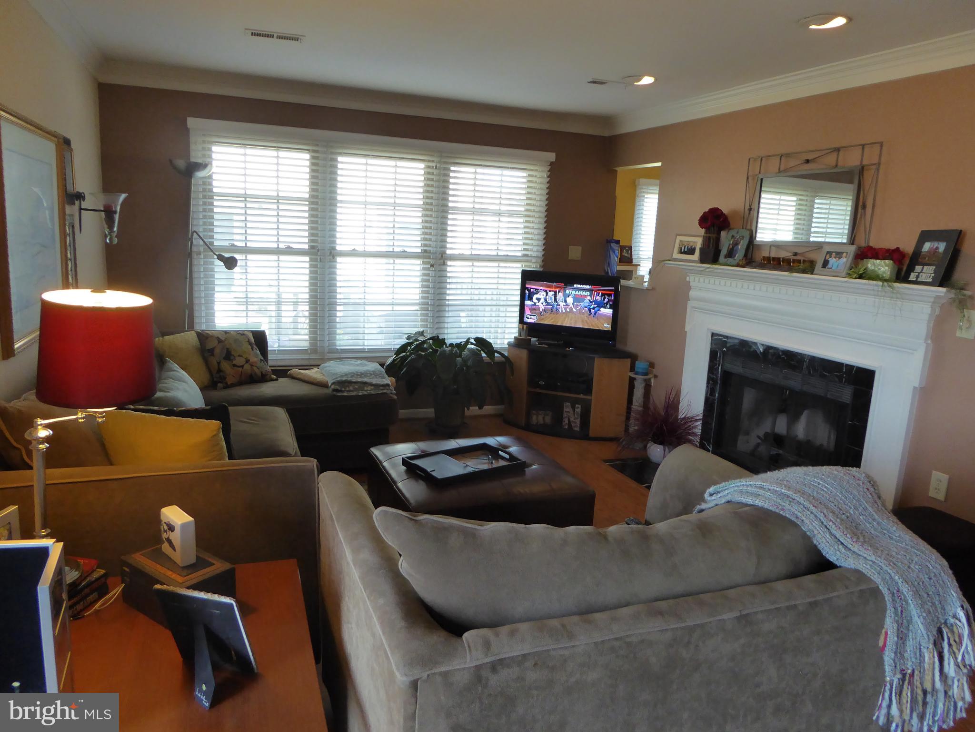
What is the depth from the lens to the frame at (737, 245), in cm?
424.0
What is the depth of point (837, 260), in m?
3.521
